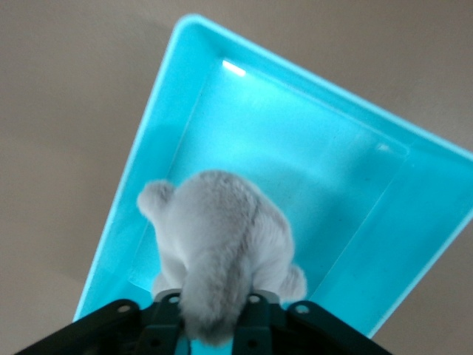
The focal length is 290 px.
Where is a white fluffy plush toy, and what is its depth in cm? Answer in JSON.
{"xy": [225, 244], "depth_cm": 14.8}
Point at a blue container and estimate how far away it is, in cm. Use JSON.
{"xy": [373, 192], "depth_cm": 30.8}
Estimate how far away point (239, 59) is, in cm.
26.3
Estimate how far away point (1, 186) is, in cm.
34.5
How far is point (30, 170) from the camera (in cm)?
33.5
